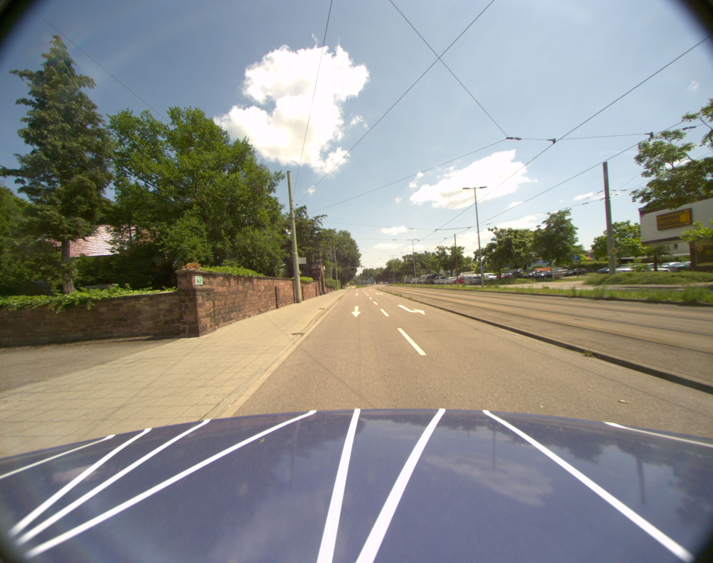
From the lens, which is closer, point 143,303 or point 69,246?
point 143,303

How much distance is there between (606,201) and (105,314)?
33.4 meters

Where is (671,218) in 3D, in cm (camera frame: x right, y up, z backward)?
(2801, 587, -2234)

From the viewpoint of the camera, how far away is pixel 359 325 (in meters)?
9.45

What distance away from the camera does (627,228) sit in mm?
43047

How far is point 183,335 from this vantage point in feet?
25.0

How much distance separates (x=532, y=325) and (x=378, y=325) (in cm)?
491

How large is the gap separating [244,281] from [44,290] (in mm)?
6889

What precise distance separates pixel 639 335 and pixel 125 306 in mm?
14196

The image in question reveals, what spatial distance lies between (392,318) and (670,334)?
7.64 meters

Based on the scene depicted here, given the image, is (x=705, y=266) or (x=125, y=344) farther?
(x=705, y=266)

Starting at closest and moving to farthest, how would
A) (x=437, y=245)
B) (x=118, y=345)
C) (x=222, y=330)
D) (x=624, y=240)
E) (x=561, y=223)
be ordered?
1. (x=118, y=345)
2. (x=222, y=330)
3. (x=561, y=223)
4. (x=624, y=240)
5. (x=437, y=245)

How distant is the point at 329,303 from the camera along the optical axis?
1934 cm

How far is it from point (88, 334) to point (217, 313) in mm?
3754

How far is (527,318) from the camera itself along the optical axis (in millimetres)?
8859

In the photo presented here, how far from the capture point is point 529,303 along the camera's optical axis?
13.0 m

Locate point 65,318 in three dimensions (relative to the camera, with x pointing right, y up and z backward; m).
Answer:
(-9.43, -1.10, -8.07)

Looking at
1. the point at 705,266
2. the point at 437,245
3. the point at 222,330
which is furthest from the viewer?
the point at 437,245

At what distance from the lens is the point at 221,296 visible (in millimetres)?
9406

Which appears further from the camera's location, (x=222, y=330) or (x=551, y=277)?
(x=551, y=277)

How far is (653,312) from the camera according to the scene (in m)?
8.31

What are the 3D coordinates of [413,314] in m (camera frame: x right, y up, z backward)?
(2.62, -1.43, -11.77)

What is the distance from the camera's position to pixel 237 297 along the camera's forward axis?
35.0ft
